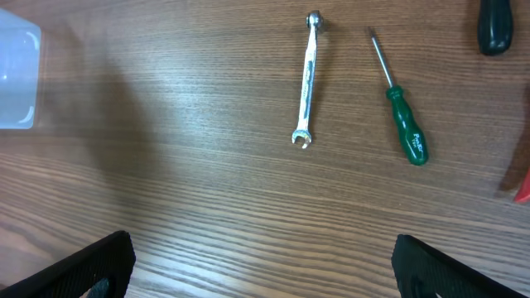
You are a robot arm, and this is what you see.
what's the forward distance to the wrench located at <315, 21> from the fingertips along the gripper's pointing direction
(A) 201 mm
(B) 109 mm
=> (A) 201 mm
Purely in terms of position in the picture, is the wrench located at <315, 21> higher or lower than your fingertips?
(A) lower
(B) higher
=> (B) higher
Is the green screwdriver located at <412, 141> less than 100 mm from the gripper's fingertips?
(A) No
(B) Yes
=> (A) No
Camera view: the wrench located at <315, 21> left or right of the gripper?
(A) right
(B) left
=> (A) right
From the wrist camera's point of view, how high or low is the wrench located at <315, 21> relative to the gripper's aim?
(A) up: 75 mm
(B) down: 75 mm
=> (A) up: 75 mm
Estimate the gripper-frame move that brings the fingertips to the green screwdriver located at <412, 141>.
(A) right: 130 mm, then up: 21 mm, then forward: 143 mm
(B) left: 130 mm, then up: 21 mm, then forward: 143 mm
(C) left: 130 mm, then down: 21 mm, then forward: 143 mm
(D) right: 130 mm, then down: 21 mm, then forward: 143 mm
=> (D) right: 130 mm, then down: 21 mm, then forward: 143 mm
